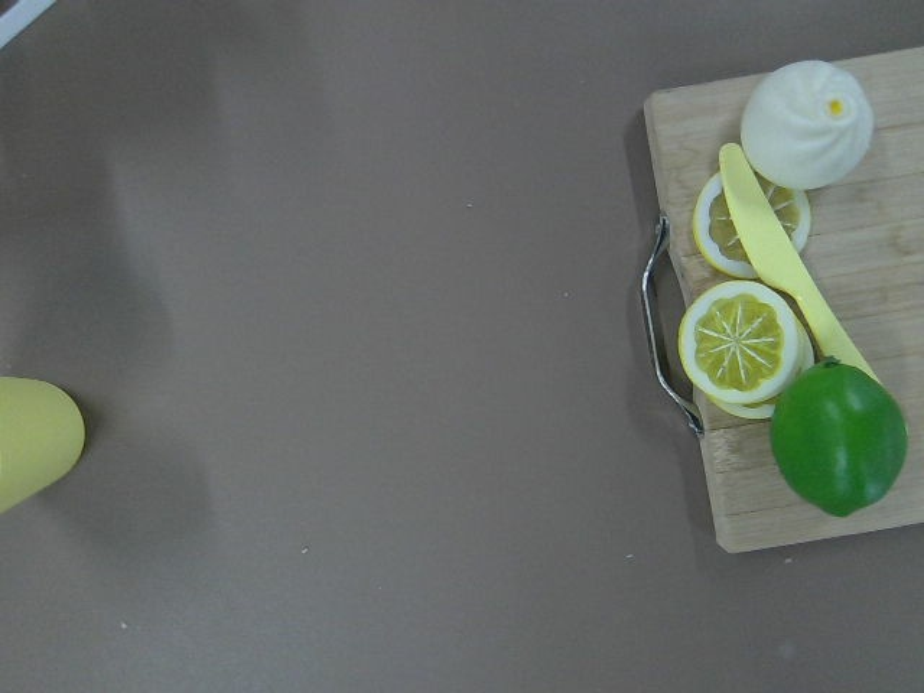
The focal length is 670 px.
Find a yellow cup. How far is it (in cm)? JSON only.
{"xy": [44, 433], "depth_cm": 31.7}
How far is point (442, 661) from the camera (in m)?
0.359
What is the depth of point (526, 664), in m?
0.359
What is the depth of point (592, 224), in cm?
35.4
